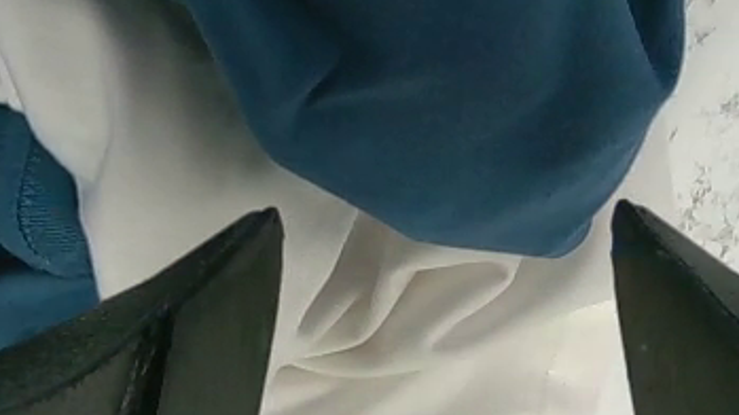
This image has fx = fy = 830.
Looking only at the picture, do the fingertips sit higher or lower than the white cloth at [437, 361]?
Higher.
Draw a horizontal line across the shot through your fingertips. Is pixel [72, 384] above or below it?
Below.
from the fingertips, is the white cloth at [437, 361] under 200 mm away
Yes.
